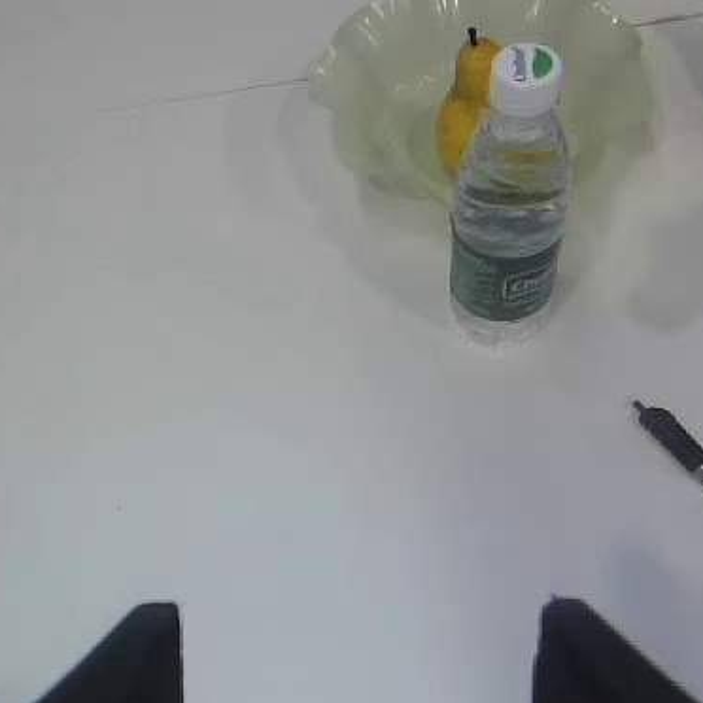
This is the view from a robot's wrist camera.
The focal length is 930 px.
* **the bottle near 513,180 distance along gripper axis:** 36 centimeters
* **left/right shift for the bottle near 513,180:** 8 centimeters right
